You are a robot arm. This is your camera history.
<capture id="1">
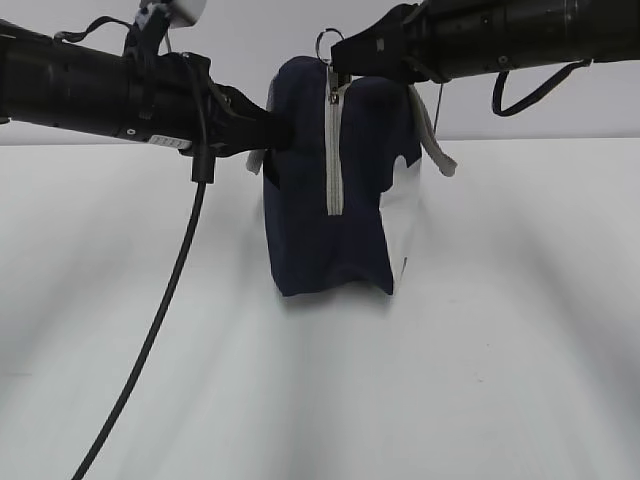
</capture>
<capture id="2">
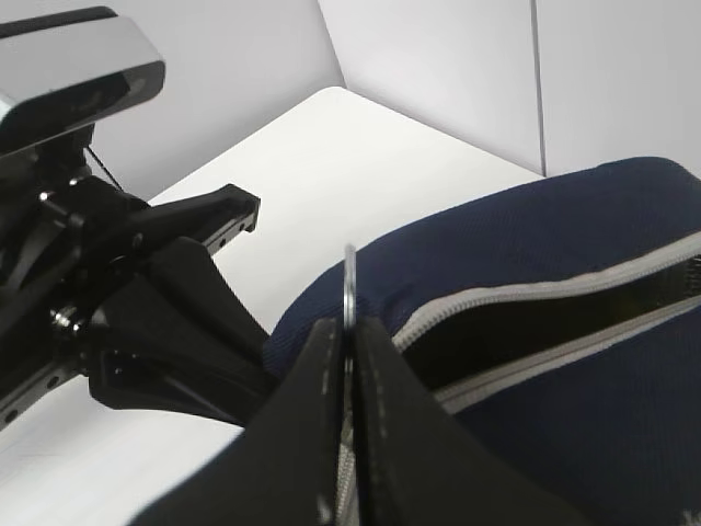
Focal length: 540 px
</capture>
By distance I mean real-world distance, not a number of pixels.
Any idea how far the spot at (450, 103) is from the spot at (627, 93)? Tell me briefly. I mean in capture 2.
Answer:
Straight line: 25.2 cm.
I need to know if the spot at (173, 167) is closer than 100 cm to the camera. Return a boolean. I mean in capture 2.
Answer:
true
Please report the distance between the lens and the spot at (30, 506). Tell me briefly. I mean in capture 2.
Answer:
Estimated at 47.4 cm.
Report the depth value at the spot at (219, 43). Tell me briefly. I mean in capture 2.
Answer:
Roughly 79.0 cm.
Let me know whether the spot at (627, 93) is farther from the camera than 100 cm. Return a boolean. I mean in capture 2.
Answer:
false
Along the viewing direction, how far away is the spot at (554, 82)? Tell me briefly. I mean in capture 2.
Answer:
Somewhere near 48.6 cm.
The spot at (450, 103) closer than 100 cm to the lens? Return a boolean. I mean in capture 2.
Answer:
true
